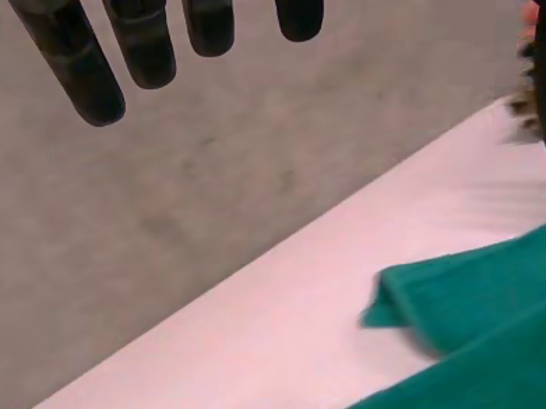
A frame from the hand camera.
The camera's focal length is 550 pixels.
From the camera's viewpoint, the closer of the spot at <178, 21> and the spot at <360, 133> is the spot at <178, 21>.
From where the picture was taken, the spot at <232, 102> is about 0.727 meters away.
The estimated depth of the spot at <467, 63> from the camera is 0.902 meters.
